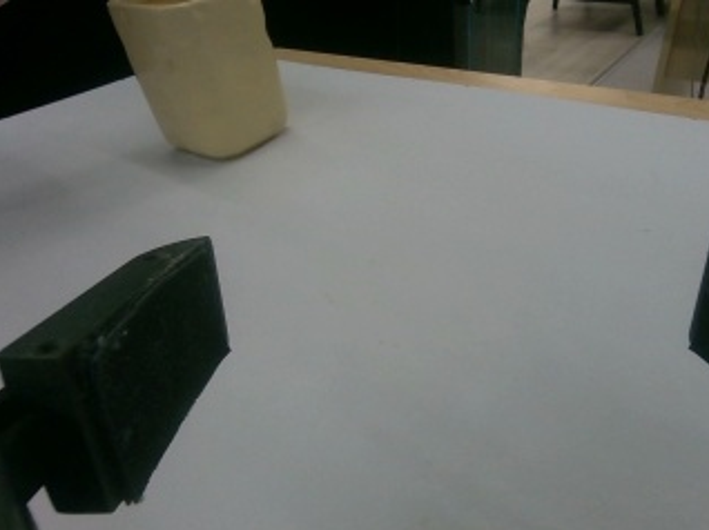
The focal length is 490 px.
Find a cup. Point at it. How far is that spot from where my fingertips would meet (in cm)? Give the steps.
Where the fingertips would meet: pixel (461, 295), depth ≈ 11.2 cm
Cup: pixel (201, 72), depth ≈ 33.1 cm
Forward = object depth - fingertip depth = 33.1 - 11.2 = 21.9 cm
Right of the fingertips ≈ -16.1 cm
Down from the fingertips ≈ -14.0 cm
Distance = √(forward² + right² + down²) = √(21.9² + (-16.1)² + (-14.0)²) = 30.6 cm
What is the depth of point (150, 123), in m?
0.458
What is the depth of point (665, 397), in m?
0.184
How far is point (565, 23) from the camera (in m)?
3.410
